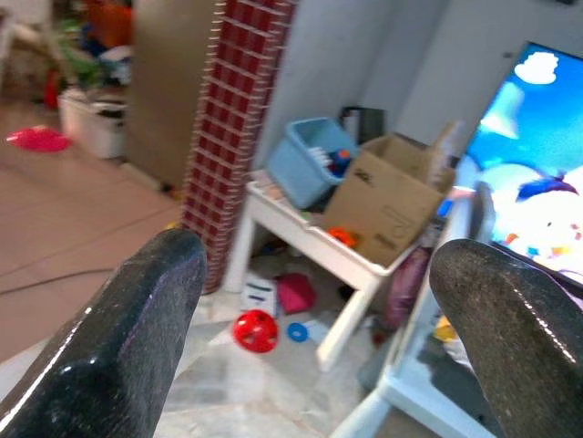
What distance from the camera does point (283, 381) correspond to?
3.413ft

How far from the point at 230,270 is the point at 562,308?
120.2cm

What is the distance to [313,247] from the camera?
40.28 inches

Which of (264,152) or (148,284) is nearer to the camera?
(148,284)

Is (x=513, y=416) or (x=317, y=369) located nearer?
(x=513, y=416)

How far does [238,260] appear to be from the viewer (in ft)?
3.968

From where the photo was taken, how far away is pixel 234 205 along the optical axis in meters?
1.089

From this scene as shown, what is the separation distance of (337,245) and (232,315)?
43.9cm

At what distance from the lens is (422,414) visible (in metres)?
0.794

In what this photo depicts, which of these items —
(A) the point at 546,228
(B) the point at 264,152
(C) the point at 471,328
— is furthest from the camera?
(A) the point at 546,228

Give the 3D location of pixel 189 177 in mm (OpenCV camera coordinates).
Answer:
(-300, -124, 1103)

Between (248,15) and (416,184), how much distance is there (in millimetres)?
591

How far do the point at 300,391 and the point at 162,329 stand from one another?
41.84 inches

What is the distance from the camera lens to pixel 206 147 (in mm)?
1046

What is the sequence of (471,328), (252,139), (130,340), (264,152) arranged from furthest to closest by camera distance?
(264,152) → (252,139) → (471,328) → (130,340)

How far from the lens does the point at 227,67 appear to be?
950 mm

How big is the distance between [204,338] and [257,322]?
0.159 metres

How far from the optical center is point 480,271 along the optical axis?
0.276 feet

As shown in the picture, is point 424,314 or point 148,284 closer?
point 148,284

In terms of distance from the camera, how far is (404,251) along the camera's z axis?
40.20 inches

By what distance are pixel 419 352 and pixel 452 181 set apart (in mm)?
528

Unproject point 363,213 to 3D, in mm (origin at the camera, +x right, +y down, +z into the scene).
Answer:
(200, -17, 1031)

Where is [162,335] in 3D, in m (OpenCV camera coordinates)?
(-0.025, 0.023, 0.074)
